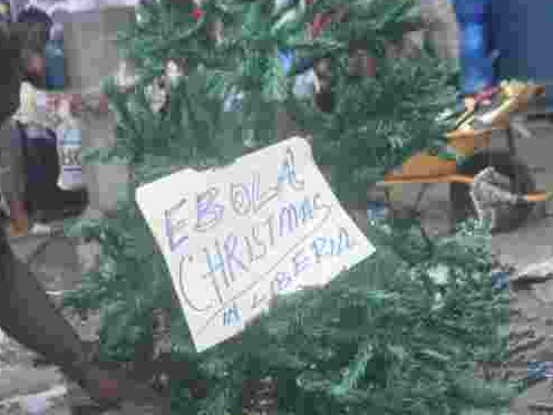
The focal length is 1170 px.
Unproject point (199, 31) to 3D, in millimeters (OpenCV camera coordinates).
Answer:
(-133, -302, 2014)

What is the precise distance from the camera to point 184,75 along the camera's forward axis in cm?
202

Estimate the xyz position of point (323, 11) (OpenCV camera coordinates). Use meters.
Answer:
(0.08, -0.34, 2.02)

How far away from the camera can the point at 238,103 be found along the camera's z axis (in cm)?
196

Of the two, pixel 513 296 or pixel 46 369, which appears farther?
pixel 46 369

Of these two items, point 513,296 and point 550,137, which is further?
point 550,137

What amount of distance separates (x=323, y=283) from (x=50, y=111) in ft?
17.7

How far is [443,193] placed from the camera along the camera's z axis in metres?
7.17

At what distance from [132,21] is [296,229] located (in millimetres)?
495

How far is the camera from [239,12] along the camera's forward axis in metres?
1.97

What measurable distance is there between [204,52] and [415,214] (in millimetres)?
476

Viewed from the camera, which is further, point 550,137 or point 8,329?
point 550,137

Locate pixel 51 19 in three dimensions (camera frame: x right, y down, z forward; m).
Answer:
(-1.48, -1.24, 7.74)

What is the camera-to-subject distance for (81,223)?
204 centimetres

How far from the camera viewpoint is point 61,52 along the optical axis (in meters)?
7.56

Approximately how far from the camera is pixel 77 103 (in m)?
5.16

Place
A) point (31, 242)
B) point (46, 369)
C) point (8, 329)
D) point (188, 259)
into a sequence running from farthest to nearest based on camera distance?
point (31, 242)
point (46, 369)
point (8, 329)
point (188, 259)

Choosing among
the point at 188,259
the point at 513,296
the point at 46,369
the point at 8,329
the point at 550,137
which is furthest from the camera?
the point at 550,137

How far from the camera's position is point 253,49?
1928mm

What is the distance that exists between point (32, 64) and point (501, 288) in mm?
4927

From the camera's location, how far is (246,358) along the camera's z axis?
1.87 meters

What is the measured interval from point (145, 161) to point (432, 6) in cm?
630

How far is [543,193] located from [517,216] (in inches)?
7.8
